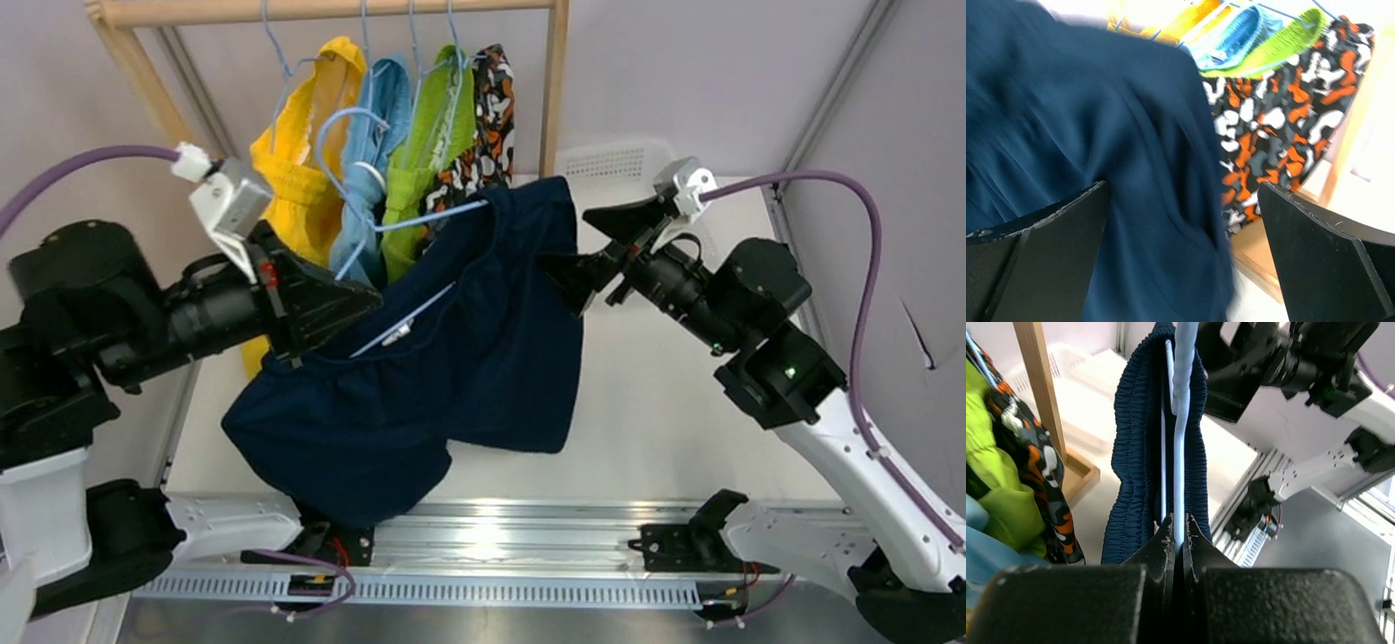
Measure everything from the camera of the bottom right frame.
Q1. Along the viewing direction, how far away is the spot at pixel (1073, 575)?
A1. roughly 3.2 cm

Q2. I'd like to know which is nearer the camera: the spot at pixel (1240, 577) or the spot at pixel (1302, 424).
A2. the spot at pixel (1240, 577)

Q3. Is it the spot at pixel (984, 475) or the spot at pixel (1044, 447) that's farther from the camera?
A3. the spot at pixel (1044, 447)

